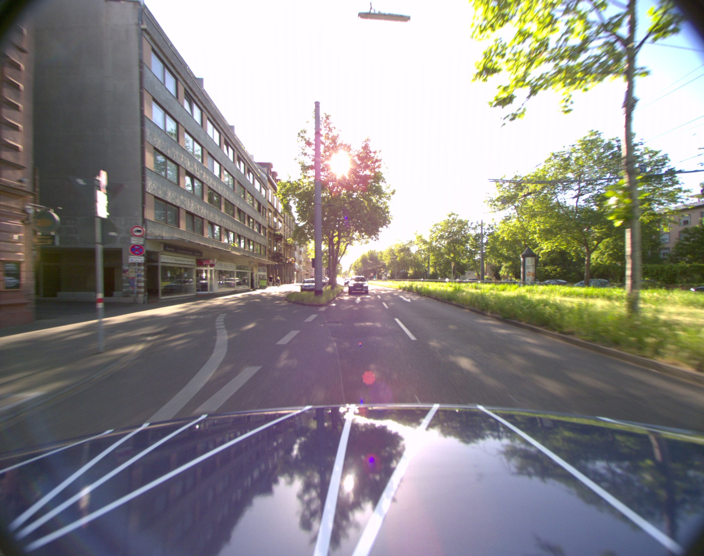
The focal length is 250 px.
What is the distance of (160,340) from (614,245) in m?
75.4

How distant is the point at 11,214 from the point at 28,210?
0.39 metres

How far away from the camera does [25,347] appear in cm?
608

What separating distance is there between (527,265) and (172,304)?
36.1 m

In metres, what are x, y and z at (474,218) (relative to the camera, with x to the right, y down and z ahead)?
(26.15, -13.29, 53.28)

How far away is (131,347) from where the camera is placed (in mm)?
6190

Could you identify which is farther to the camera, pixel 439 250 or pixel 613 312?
pixel 439 250

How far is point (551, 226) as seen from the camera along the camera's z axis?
85.4 feet

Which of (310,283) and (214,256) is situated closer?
(214,256)

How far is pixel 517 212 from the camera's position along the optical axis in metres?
35.4

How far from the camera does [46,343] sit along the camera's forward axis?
647 centimetres

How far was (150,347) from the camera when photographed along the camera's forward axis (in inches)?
246

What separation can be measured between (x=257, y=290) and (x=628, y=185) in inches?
1154

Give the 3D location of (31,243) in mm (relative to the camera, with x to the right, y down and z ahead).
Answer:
(-10921, -1272, 8385)

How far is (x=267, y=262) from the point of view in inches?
1278

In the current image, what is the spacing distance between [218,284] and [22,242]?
13823 millimetres

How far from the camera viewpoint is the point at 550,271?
155 feet

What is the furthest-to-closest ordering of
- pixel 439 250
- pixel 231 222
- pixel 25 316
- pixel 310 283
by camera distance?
pixel 439 250
pixel 310 283
pixel 231 222
pixel 25 316

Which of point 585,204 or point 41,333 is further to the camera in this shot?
point 585,204

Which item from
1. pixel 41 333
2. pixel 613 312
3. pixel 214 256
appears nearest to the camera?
pixel 613 312

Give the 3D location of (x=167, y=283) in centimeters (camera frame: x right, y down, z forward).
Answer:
(-1495, 18, 1986)

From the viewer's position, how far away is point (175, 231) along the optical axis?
51.5ft

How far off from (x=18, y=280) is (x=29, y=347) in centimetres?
344
